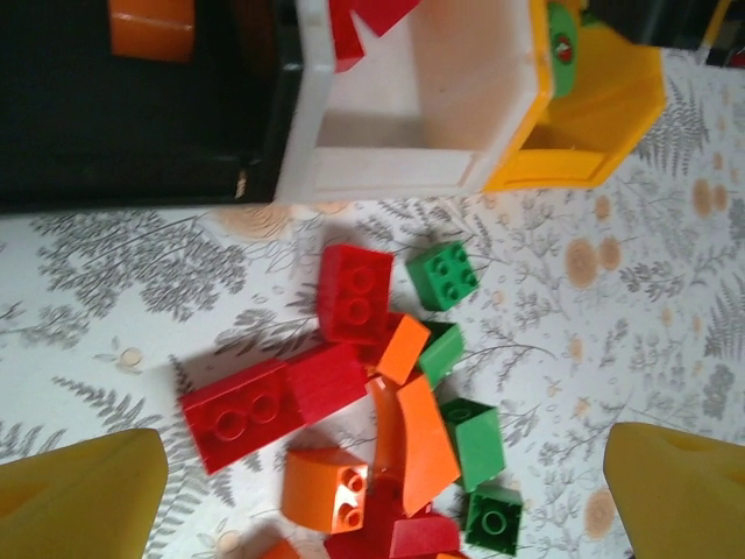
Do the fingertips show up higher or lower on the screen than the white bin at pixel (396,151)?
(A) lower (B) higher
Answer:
A
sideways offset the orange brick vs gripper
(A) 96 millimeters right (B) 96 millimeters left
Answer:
B
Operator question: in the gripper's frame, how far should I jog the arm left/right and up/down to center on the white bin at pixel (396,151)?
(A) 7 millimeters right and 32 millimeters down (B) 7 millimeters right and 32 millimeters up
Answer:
B
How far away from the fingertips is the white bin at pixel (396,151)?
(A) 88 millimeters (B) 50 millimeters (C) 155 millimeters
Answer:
C
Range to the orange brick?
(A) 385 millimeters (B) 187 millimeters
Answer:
B
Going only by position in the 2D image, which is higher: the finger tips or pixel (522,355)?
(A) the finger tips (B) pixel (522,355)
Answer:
B
